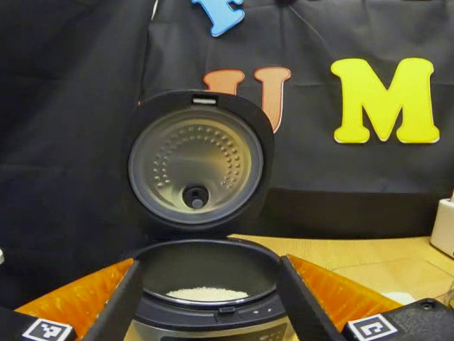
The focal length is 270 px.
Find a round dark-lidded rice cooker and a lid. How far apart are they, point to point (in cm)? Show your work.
Round dark-lidded rice cooker: pixel (208, 327), depth ≈ 17.2 cm
Lid: pixel (197, 154), depth ≈ 36.8 cm
Difference across the image ≈ 15.0 cm
Depth difference = 36.8 − 17.2 = 19.6 cm
Distance = √(difference across the image² + depth difference²) = √(15.0² + 19.6²) = 24.7 cm
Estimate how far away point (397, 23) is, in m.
0.631
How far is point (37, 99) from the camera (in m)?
0.790
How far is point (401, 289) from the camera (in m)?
0.376
